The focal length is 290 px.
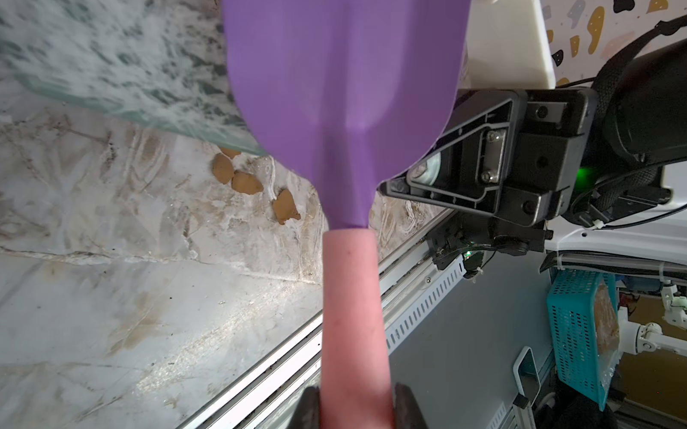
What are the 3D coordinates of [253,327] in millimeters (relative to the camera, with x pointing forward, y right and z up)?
(325, -101, -122)

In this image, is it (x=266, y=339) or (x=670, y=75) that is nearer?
(x=670, y=75)

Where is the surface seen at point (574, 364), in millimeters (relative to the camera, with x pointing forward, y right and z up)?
(709, 618, -376)

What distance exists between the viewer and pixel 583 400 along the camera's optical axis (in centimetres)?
100.5

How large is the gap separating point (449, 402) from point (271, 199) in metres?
0.483

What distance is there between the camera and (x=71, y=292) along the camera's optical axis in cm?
24.8

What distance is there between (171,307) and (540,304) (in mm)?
820

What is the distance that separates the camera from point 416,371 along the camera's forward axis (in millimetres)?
465

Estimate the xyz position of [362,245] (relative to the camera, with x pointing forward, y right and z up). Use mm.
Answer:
(85, 6, -9)

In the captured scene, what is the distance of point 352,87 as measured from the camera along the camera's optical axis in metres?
0.091

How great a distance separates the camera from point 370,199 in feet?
0.302

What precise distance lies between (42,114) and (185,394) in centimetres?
25.8

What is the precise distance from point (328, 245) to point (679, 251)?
478mm

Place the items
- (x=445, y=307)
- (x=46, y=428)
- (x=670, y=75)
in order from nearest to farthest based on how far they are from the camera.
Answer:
1. (x=670, y=75)
2. (x=46, y=428)
3. (x=445, y=307)

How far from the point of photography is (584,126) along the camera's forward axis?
0.144m

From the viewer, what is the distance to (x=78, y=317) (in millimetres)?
249

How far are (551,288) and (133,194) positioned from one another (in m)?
0.900

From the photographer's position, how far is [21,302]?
0.233m

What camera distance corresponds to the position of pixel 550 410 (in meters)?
1.012

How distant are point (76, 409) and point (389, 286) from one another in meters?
0.358

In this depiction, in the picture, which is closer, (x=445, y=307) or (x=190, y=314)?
(x=190, y=314)

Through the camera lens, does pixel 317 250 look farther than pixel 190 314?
Yes

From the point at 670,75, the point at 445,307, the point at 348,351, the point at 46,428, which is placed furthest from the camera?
the point at 445,307
